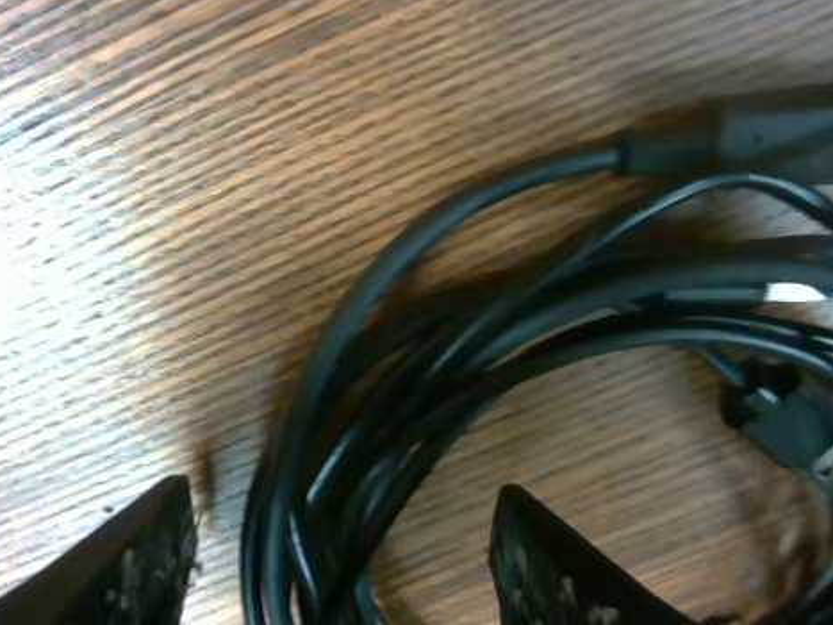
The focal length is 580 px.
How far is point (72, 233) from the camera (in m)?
0.09
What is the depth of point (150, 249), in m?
0.09
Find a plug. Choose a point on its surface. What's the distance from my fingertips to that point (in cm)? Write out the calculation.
Where the fingertips would meet: at (344, 510), depth ≈ 9.5 cm
Plug: at (810, 133), depth ≈ 8.4 cm
Ahead = object depth − fingertip depth = 8.4 − 9.5 = -1.1 cm
Right of the fingertips ≈ 6.8 cm
Down from the fingertips ≈ -5.9 cm
Distance = √(ahead² + right² + down²) = √((-1.1)² + 6.8² + (-5.9)²) = 9.1 cm
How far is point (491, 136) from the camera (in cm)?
8.8
